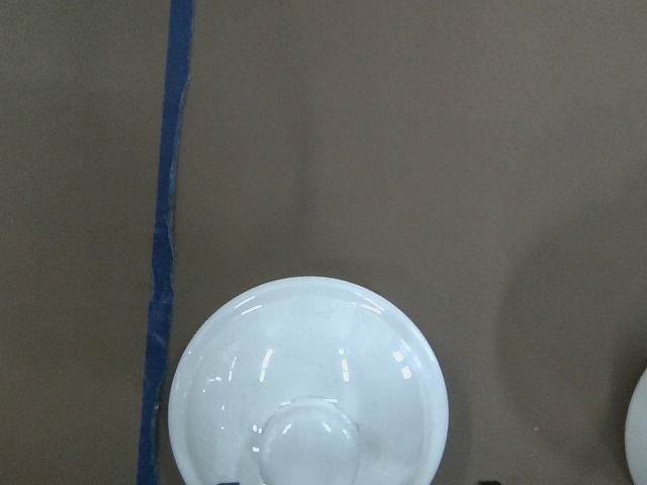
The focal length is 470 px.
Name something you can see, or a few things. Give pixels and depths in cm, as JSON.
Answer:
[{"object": "lid", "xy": [308, 384], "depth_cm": 17.5}]

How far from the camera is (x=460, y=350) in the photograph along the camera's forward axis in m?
0.194

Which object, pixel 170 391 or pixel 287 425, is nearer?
pixel 287 425

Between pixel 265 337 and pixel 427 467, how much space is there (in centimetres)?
8.0

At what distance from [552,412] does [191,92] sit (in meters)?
0.198

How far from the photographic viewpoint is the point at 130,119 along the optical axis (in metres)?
0.188

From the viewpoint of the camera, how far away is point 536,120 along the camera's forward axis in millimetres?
192

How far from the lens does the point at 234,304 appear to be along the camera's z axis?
17.9 cm

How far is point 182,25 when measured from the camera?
188 mm

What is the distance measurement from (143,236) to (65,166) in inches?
1.64

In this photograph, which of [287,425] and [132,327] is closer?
[287,425]

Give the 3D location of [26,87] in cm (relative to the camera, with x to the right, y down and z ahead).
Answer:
(-11.8, -6.3, 18.6)

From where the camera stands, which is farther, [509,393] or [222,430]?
[509,393]

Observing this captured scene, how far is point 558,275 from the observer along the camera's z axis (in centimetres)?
19.4

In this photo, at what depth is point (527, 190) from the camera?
0.193m

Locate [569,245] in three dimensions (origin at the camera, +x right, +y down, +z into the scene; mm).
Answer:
(101, 0, 194)

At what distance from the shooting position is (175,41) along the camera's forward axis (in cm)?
18.8

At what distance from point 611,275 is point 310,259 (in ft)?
0.409
